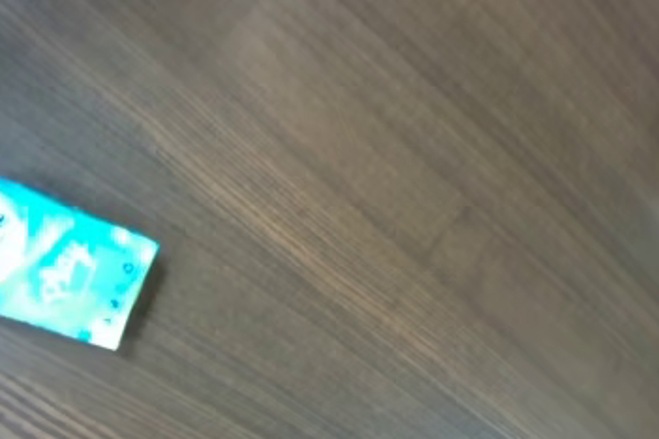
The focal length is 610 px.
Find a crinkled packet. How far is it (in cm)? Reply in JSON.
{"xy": [44, 265], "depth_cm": 25.1}
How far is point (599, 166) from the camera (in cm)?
42.9
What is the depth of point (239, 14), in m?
0.319
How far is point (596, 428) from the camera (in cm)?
42.7
